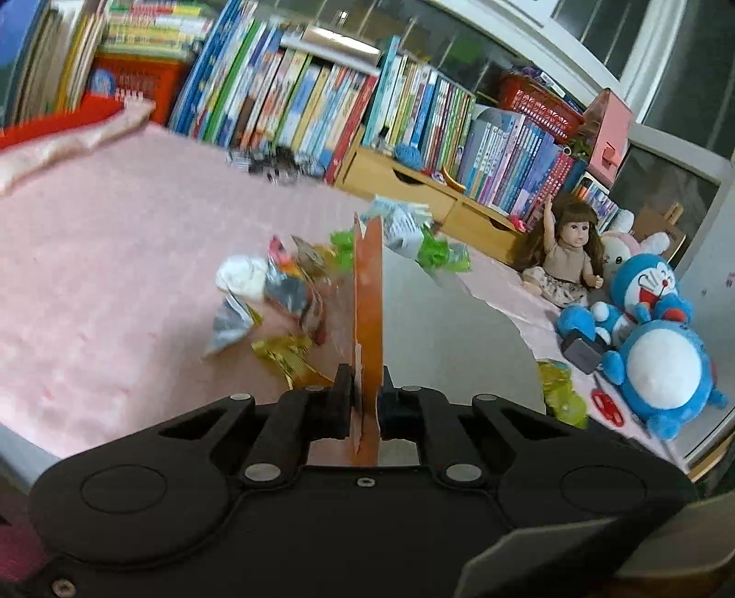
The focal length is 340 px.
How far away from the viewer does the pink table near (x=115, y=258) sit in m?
Looks like 0.226m.
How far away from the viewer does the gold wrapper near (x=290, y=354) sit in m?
Looks like 0.225m.
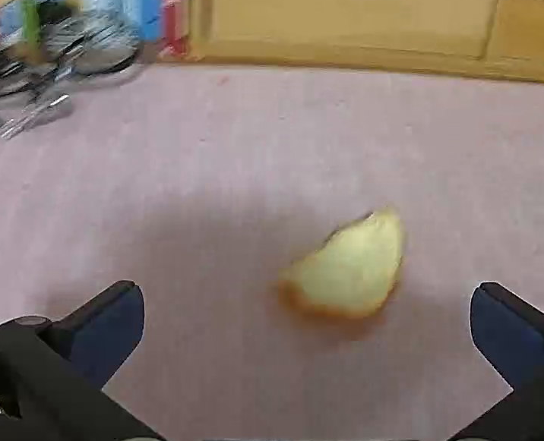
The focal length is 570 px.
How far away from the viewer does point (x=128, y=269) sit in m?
Looks like 0.244m.
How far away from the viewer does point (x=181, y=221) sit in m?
Looks like 0.272m.
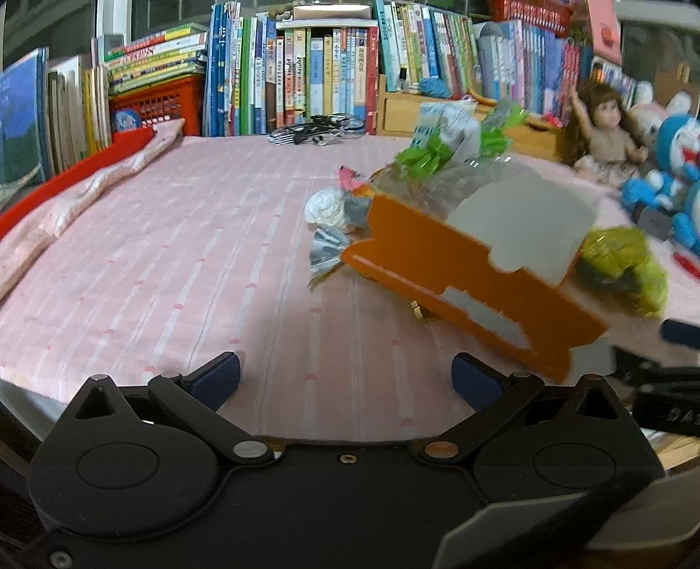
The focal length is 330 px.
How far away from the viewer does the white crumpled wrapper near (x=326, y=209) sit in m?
Looks like 0.244m.
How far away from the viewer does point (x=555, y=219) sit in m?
Looks like 0.174m.
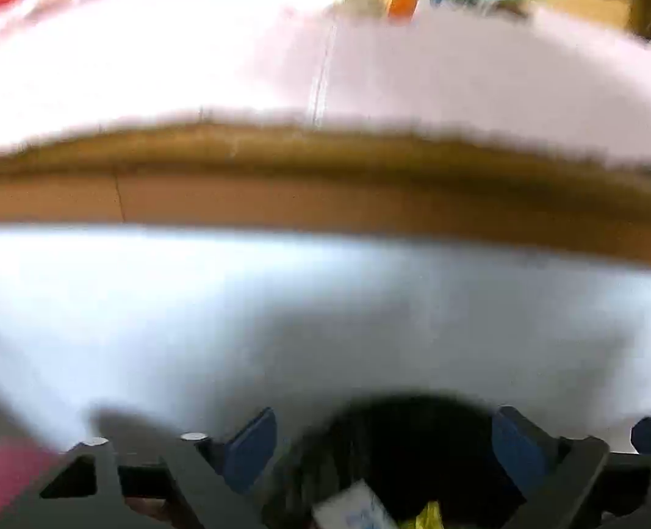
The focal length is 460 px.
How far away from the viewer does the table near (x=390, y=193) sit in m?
Looks like 0.210m.
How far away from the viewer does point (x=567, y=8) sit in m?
Looks like 0.612m.
